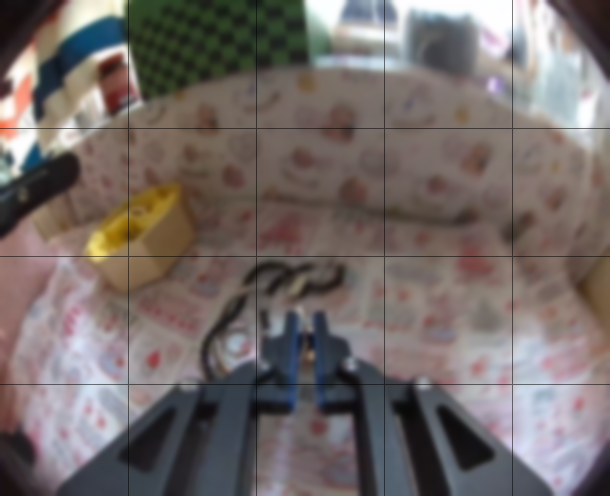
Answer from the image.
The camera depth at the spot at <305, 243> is 0.200 m.
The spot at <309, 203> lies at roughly 0.248 m from the camera.
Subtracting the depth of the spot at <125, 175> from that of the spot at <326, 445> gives -0.175 m.
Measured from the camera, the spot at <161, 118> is 0.193 m away.
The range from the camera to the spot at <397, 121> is 0.162 m.
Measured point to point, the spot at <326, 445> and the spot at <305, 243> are 0.154 m apart.
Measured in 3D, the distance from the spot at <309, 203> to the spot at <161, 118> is 0.203 m.
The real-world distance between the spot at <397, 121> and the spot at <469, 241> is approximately 0.131 m.
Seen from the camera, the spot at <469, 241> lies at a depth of 0.186 m.
